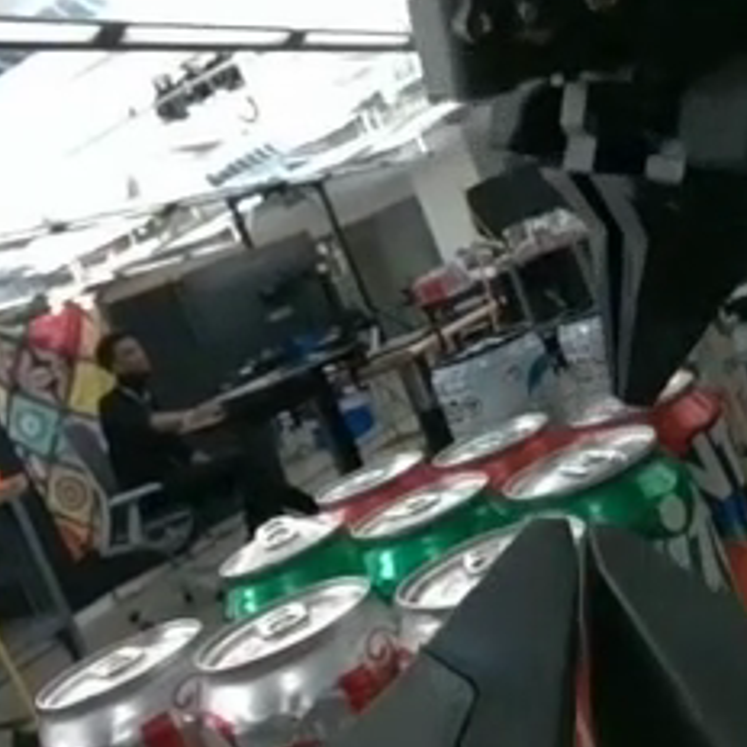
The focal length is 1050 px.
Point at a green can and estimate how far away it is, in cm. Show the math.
Pixel: (297, 552)
Edge pixels: (222, 582), (349, 535)
Span in the image = √((349 - 222)² + (582 - 535)²) = 135 px
Actual span ≈ 5.1 cm
Distance from the camera = focal length · actual span / span in the image = 1050 · 5.1 / 135 = 39.7 cm
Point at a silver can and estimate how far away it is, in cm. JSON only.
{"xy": [111, 716], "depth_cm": 30.7}
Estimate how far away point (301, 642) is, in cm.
27.9
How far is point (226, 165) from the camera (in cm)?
498.2
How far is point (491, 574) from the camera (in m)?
0.09
